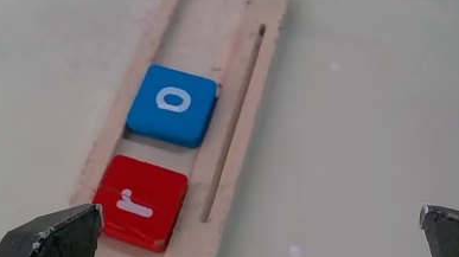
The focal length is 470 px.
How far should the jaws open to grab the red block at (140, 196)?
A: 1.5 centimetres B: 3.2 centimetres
B
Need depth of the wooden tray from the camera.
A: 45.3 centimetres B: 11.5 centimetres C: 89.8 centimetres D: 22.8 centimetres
D
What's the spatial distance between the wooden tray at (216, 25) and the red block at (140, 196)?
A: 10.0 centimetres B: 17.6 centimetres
A
